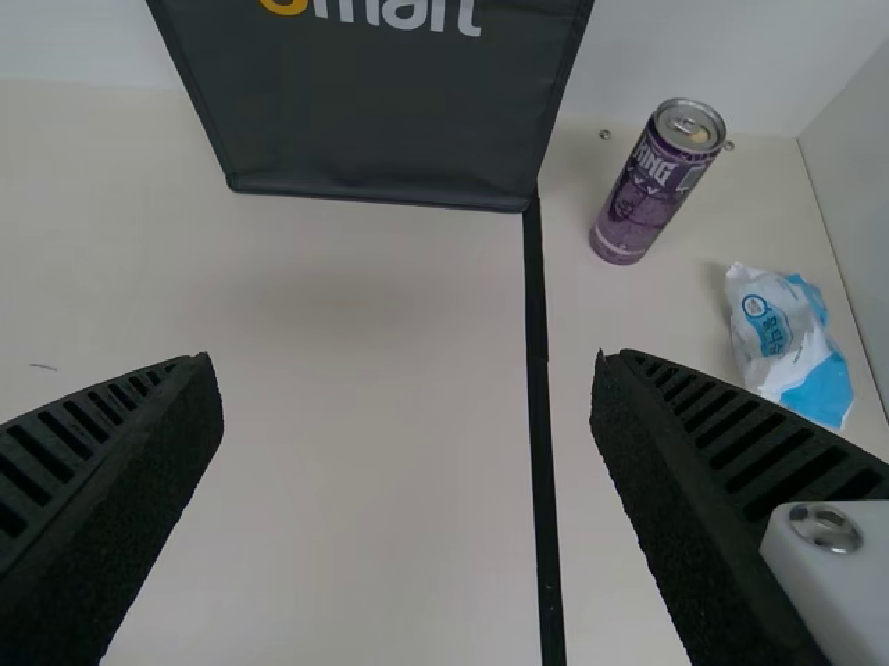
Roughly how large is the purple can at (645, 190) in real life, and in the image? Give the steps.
Actual size ≈ 15.2 cm
Edge pixels: (600, 254), (705, 106)
Size in pixels = √((705 - 600)² + (254 - 106)²) = 181 px
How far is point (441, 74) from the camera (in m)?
0.405
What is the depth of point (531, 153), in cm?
47.5
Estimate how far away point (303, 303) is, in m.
0.483
